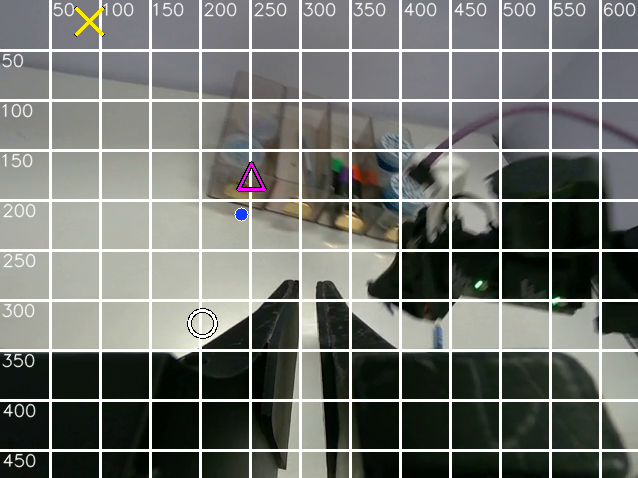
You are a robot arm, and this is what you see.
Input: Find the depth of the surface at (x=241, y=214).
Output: 53.4cm
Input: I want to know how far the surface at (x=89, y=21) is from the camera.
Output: 51.6cm
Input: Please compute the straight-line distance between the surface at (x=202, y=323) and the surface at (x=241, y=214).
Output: 16.6cm
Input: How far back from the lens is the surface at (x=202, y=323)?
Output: 43.1cm
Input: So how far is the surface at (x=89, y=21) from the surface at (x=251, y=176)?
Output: 30.8cm
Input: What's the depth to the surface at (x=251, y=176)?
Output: 49.9cm
